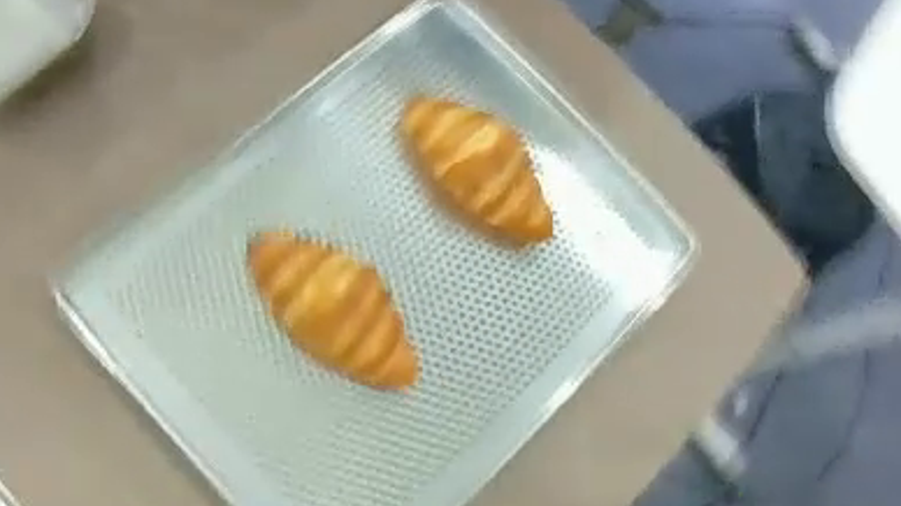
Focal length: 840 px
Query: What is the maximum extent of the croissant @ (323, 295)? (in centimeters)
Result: Around 12.9 centimeters.
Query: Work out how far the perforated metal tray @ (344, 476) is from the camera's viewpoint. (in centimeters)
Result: Around 57.3 centimeters.
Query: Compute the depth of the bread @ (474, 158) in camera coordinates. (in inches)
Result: Around 23.7 inches.
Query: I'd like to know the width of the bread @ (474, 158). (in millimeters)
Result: Around 71 millimeters.
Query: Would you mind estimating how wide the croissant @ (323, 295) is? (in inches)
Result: Around 2.8 inches.
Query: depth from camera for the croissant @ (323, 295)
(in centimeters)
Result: Around 55.3 centimeters.
